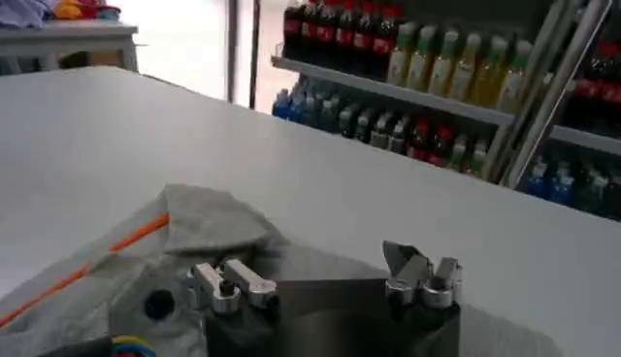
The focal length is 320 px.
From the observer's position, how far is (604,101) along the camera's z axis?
0.92 m

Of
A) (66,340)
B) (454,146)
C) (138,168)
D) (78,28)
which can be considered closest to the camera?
(66,340)

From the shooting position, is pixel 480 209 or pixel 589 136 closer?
pixel 480 209

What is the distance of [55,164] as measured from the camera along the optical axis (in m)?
0.31

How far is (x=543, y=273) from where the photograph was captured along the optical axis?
0.27 m

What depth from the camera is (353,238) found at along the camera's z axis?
0.28 metres

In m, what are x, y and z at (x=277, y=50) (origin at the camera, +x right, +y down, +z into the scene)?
(-0.149, -0.534, 1.280)

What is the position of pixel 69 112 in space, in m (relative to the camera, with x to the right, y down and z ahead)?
(-0.317, -0.094, 0.411)

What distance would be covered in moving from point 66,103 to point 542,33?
1447mm

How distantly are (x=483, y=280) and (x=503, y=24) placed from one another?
1296 mm

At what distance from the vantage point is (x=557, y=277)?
10.50 inches

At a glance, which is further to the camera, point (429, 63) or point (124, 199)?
point (429, 63)

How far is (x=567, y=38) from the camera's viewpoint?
815mm

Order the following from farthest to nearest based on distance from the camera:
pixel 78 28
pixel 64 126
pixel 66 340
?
pixel 78 28, pixel 64 126, pixel 66 340

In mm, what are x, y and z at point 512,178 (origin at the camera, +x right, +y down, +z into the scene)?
(600, -18, 963)

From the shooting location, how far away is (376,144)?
1227 millimetres

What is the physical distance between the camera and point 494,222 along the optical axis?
0.33 meters

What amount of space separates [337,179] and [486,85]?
901 mm

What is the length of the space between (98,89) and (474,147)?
1.12 meters

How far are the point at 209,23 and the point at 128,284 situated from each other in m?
2.26

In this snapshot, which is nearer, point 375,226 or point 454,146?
point 375,226

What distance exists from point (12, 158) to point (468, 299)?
42.2cm

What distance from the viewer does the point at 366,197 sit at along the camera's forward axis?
33.3cm
